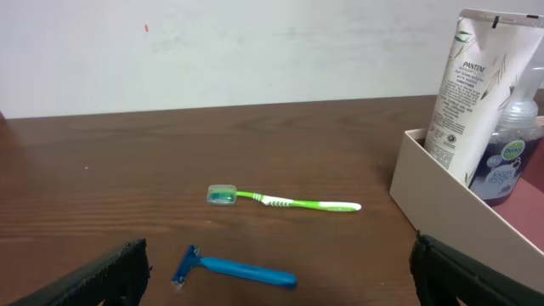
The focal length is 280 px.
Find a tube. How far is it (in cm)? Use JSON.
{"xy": [497, 37], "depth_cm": 21.1}
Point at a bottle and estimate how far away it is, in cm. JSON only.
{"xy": [518, 133], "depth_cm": 26.8}
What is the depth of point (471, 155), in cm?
24.8
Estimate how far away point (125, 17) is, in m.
0.491
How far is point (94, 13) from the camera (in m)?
0.483
